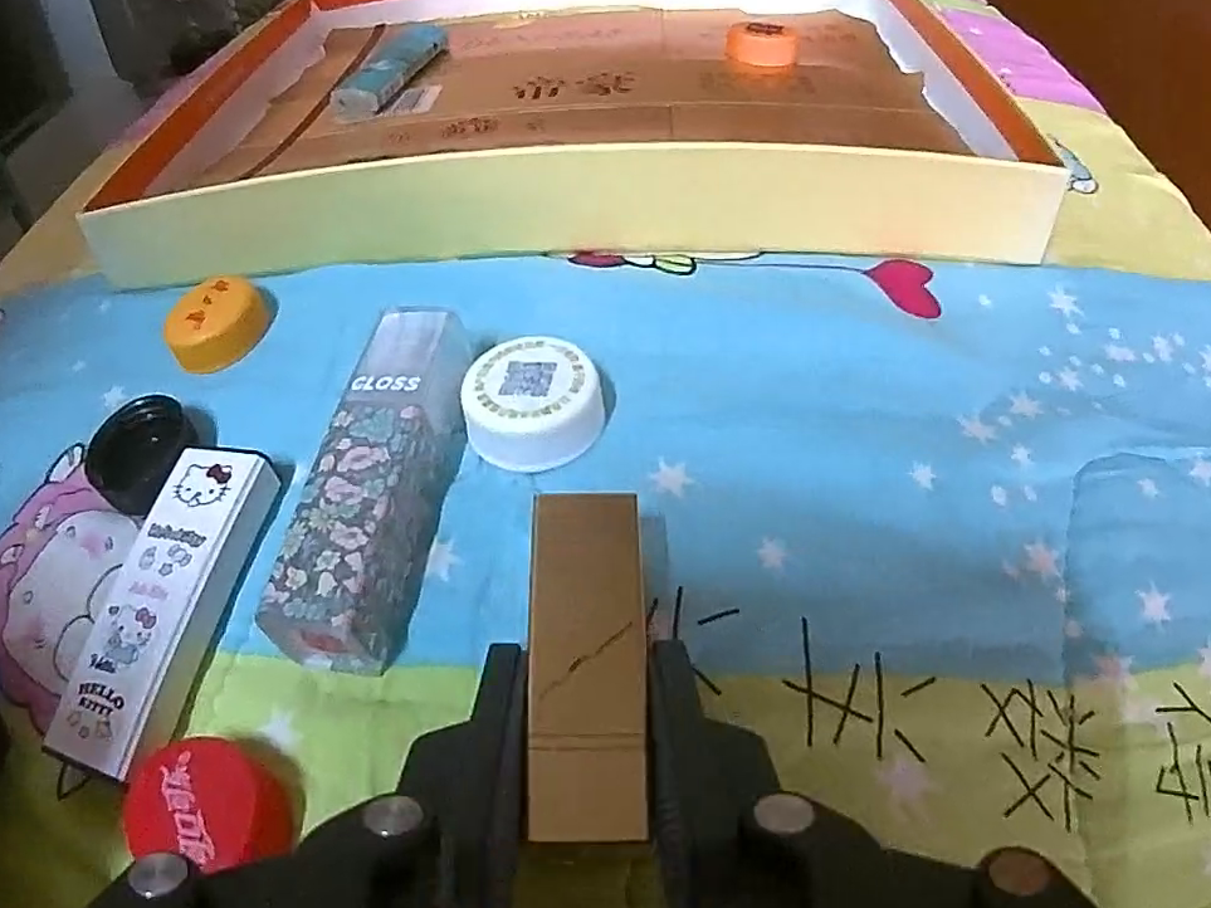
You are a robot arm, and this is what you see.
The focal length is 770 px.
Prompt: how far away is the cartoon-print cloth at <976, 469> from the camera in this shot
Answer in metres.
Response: 0.152 metres

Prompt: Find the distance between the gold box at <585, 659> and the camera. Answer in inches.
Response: 4.4 inches

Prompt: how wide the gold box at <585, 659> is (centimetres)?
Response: 1.8 centimetres

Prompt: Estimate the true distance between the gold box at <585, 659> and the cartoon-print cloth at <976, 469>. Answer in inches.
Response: 3.8 inches

